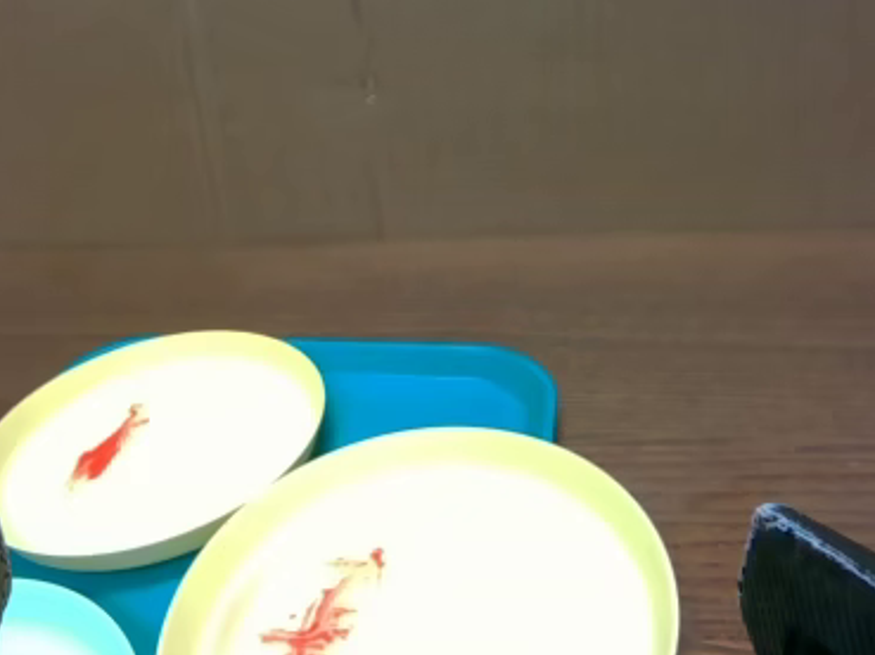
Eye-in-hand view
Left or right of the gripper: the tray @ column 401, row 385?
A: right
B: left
A
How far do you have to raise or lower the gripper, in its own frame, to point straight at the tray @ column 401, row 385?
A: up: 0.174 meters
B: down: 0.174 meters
B
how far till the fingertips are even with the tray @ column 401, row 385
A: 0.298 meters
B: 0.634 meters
A
